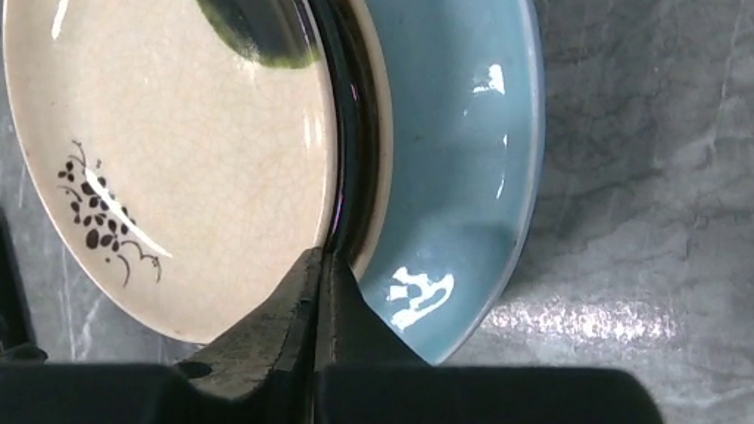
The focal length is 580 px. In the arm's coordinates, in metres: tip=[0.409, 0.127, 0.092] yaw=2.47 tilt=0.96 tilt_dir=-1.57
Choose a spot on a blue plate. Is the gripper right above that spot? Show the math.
Blue plate: pixel (451, 108)
Where the gripper would land: (394, 241)
Offset right in the image ~ 0.017 m
Offset up in the image ~ 0.039 m
Image right, in the arm's axes = (cos(yaw), sin(yaw)) = (cos(2.47), sin(2.47)) = (-0.783, 0.622)
Image up, in the arm's axes = (-sin(yaw), cos(yaw)) = (-0.622, -0.783)
Move = offset right * image right + offset up * image up = 0.017 * (-0.783, 0.622) + 0.039 * (-0.622, -0.783) = (-0.038, -0.020) m
Target = tip + move = (0.409, 0.127) + (-0.038, -0.020) = (0.371, 0.107) m
Length of the move = sqrt((-0.038)**2 + (-0.020)**2) = 0.043 m
Lined up (within 0.02 m)? 0.043 >= 0.02, so no
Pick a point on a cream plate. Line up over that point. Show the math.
Cream plate: pixel (173, 93)
Where the gripper would land: (394, 241)
Offset right in the image ~ -0.067 m
Offset up in the image ~ 0.043 m
Image right, in the arm's axes = (cos(yaw), sin(yaw)) = (cos(2.47), sin(2.47)) = (-0.783, 0.622)
Image up, in the arm's axes = (-sin(yaw), cos(yaw)) = (-0.622, -0.783)
Move = offset right * image right + offset up * image up = -0.067 * (-0.783, 0.622) + 0.043 * (-0.622, -0.783) = (0.026, -0.075) m
Target = tip + move = (0.409, 0.127) + (0.026, -0.075) = (0.435, 0.052) m
Length of the move = sqrt(0.026**2 + (-0.075)**2) = 0.079 m
Already lined up (within 0.02 m)? 0.079 >= 0.02, so no
